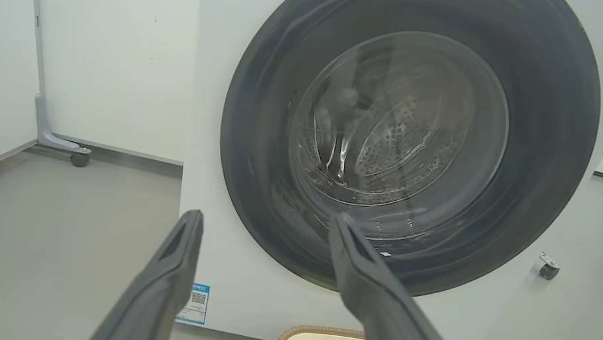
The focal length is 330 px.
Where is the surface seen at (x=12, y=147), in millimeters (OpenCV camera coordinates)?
(-910, -71, 931)

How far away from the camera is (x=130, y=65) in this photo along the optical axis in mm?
1016

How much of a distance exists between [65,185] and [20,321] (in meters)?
0.525

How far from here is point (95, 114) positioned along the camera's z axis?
1.076 metres

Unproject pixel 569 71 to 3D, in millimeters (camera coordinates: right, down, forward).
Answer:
(307, -113, 405)

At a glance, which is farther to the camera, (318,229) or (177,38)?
(177,38)

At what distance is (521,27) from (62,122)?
1.290m

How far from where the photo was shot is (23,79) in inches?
36.26

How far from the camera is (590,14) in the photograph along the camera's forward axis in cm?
41.1

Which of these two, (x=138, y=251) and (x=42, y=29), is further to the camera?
(x=42, y=29)

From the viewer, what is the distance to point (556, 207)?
46.7cm

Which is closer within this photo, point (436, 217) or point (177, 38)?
point (436, 217)

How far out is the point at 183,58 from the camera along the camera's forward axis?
1.014m

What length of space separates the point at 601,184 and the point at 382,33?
325.9cm

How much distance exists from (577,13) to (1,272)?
105.3 cm

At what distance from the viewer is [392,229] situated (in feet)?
1.779

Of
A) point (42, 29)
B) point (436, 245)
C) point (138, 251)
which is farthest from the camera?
point (42, 29)

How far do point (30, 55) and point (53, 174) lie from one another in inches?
14.98

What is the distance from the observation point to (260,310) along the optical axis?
0.588 metres

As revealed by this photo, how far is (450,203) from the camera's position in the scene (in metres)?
0.521

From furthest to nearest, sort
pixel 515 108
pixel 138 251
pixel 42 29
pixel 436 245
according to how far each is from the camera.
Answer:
1. pixel 42 29
2. pixel 138 251
3. pixel 436 245
4. pixel 515 108

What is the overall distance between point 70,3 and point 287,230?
1.017 metres

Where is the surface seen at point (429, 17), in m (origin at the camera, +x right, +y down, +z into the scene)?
(0.148, -0.177, 0.400)
